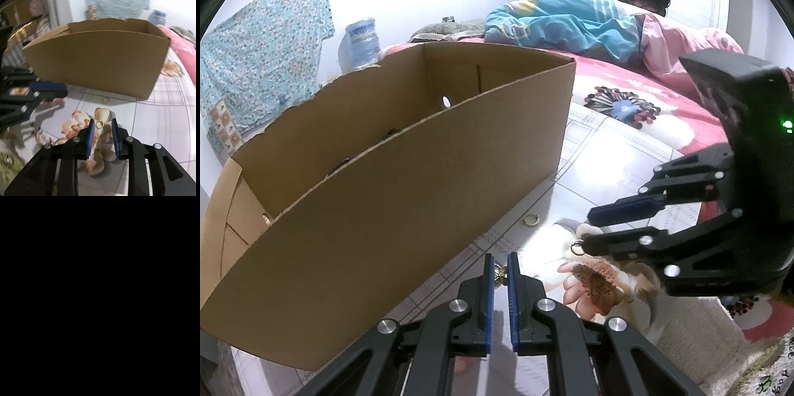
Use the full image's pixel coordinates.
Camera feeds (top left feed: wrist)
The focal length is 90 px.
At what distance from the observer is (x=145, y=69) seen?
0.105 m

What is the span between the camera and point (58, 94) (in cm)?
13.3

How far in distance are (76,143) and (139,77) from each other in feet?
0.374

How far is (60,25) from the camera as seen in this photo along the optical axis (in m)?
1.278

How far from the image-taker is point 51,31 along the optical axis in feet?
0.716

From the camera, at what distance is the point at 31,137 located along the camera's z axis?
13.8 centimetres

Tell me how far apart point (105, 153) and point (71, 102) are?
0.369 ft

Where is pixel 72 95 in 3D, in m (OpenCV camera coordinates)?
(-0.052, -0.005, 0.184)

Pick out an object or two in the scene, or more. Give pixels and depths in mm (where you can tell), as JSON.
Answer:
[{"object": "small gold ring", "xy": [99, 124]}, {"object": "flowered bedsheet", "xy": [168, 120], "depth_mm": 115}, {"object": "cardboard box", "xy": [98, 60], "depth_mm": 121}]

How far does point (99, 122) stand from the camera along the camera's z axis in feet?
0.471

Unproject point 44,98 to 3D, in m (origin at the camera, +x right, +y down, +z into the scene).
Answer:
(-0.073, 0.001, 0.112)

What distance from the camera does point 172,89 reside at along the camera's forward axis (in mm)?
144

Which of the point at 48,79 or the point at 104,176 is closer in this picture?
the point at 104,176

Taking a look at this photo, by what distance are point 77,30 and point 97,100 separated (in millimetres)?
295

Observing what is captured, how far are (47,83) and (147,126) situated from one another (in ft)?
0.541

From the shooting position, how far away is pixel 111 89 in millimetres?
165

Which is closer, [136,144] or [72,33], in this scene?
[136,144]
